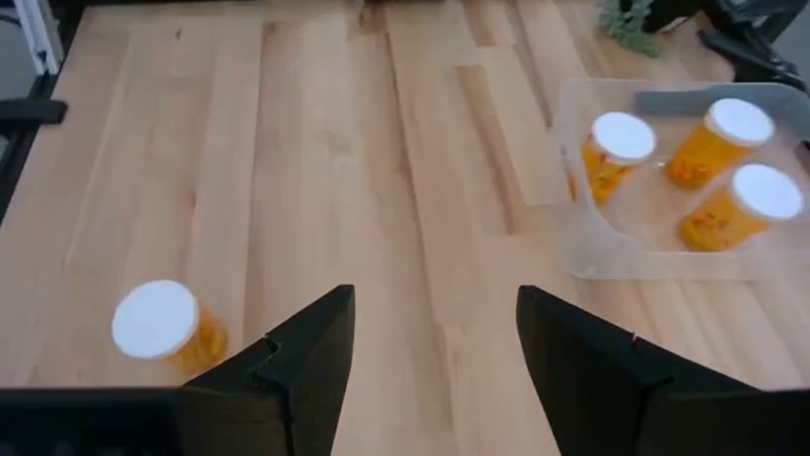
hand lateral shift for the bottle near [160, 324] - 14.7 centimetres left
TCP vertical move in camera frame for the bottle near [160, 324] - Down
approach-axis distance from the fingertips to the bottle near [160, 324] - 10.0 centimetres
